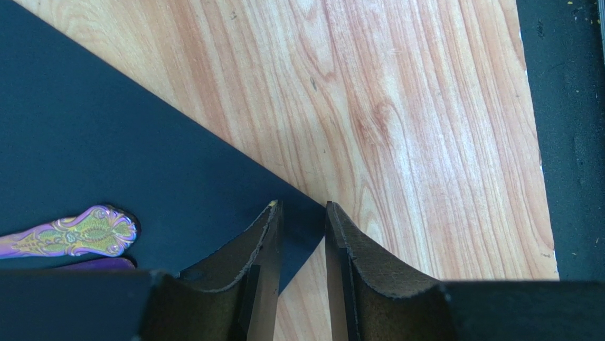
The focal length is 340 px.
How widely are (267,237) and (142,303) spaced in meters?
0.07

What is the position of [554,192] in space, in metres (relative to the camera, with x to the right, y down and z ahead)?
(0.117, 0.010, 0.156)

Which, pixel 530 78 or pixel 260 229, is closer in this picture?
pixel 260 229

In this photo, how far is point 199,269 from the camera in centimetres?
7.9

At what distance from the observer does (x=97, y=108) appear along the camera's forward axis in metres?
0.15

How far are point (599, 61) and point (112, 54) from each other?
20.5 cm

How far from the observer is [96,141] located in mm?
157

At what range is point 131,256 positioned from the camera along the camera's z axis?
171 mm

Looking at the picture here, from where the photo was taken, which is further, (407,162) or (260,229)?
(407,162)

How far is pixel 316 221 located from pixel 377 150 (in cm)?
4.2

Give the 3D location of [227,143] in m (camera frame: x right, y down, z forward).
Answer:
(-0.033, -0.012, 0.151)

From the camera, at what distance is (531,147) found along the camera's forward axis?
0.452ft

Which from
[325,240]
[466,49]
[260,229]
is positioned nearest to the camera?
[260,229]

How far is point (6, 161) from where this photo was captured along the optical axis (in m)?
0.17

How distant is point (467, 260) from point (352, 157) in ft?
0.23

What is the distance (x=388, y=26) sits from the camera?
5.21 inches

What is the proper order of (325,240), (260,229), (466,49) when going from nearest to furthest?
(260,229) < (466,49) < (325,240)

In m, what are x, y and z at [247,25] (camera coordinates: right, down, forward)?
(-0.022, -0.058, 0.137)

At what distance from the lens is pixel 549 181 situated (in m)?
0.16

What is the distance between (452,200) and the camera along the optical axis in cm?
14.7

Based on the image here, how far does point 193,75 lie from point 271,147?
45 mm

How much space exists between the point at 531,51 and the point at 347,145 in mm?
88
